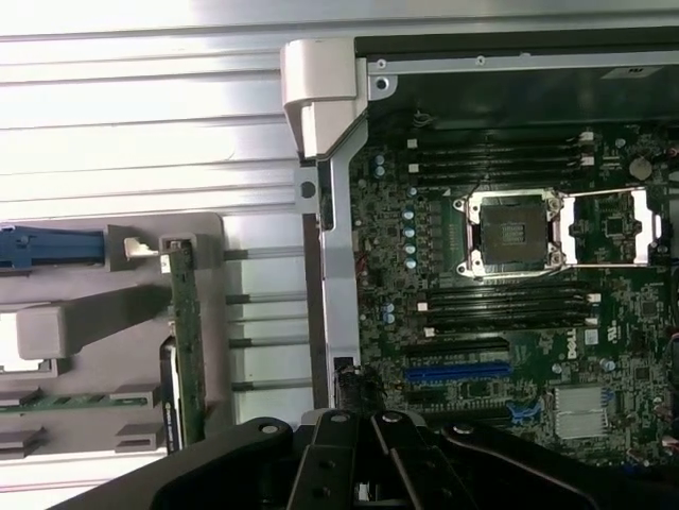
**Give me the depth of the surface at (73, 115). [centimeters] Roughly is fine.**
37cm

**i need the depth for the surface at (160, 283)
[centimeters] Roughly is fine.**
37cm

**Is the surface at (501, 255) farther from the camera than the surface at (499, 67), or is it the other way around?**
the surface at (501, 255)

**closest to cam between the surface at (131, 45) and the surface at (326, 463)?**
the surface at (326, 463)

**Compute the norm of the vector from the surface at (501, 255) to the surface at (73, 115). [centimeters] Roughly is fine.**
40cm

